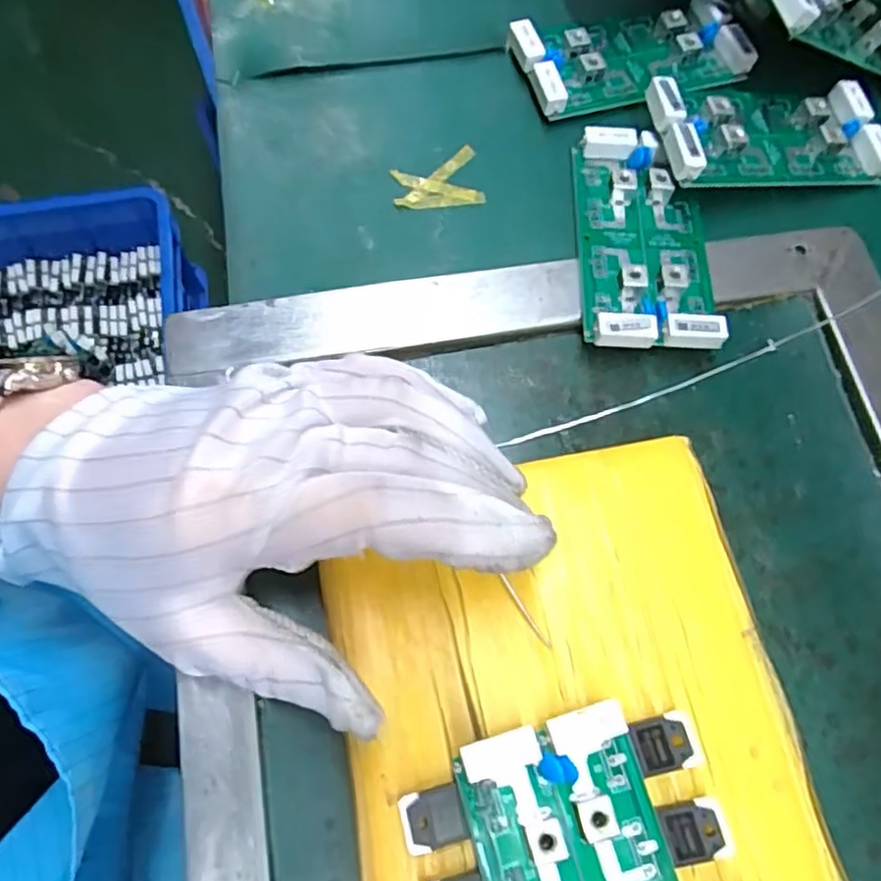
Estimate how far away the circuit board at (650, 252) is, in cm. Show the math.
Edges: (635, 128), (649, 349)
True span ≈ 9.2 cm
Span in pixels = √((649 - 635)² + (349 - 128)²) = 221 px
Focal length ≈ 660 px
Depth = focal length · true span / span in pixels = 660 · 9.2 / 221 = 27.5 cm
